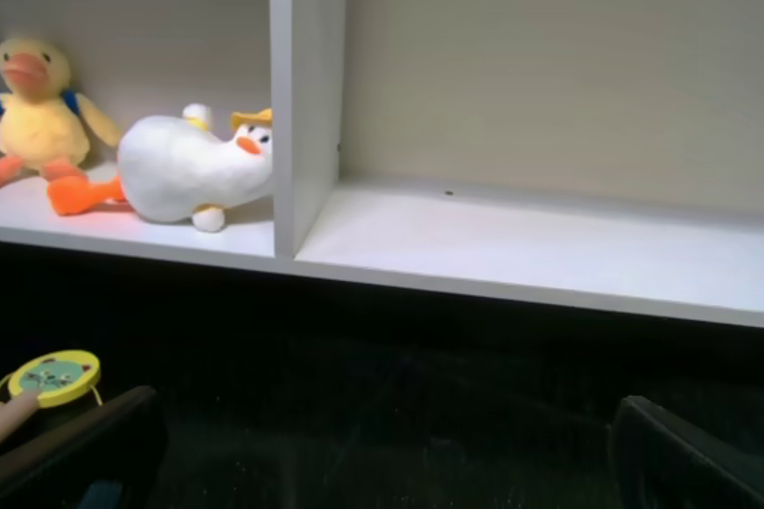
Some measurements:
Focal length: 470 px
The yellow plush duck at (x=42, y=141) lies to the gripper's left.
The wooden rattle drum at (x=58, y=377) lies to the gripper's left.
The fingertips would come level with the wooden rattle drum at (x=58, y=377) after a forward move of five inches.
